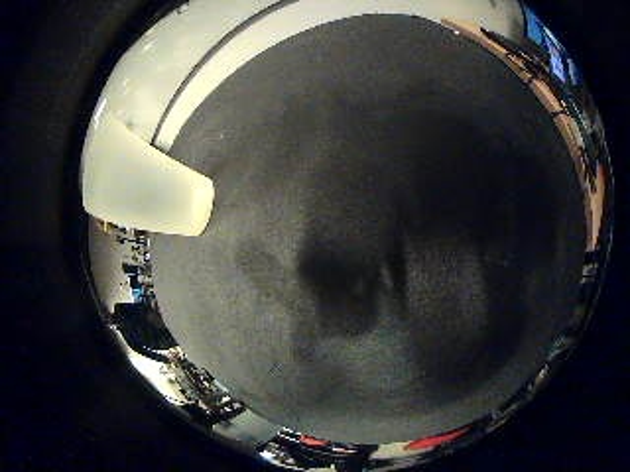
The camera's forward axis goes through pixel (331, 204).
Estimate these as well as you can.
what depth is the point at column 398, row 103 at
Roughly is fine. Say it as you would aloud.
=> one hundred twenty-four millimetres
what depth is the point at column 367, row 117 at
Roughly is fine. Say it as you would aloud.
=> one hundred twenty-six millimetres
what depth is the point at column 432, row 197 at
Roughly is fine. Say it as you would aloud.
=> ninety-four millimetres
